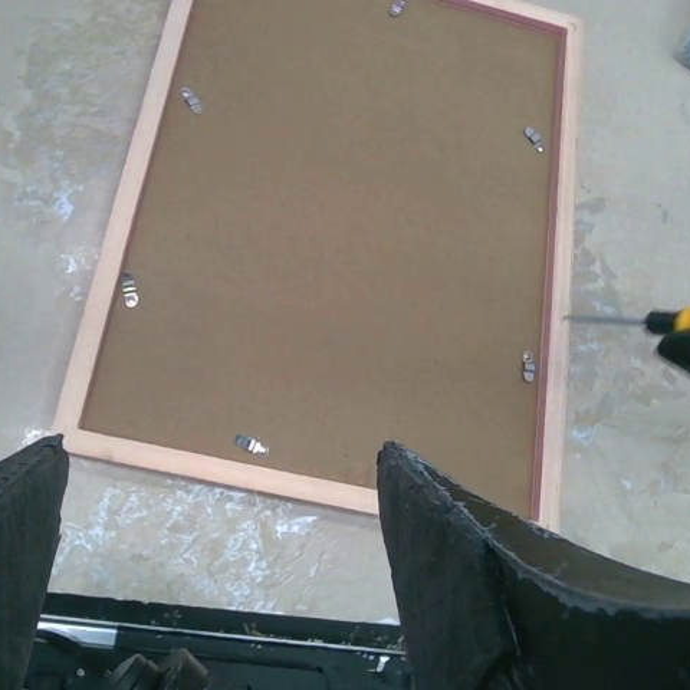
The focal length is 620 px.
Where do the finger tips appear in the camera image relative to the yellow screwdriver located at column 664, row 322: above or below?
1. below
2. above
1
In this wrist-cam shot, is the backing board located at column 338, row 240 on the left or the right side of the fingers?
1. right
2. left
1
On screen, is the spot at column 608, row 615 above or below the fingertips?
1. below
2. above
1
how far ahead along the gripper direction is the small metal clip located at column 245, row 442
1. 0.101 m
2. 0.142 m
2
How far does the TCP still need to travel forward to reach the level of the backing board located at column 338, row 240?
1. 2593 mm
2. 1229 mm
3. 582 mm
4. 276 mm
4
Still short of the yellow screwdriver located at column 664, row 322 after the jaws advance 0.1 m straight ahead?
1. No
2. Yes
2
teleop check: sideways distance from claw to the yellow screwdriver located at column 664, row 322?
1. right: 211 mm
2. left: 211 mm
1
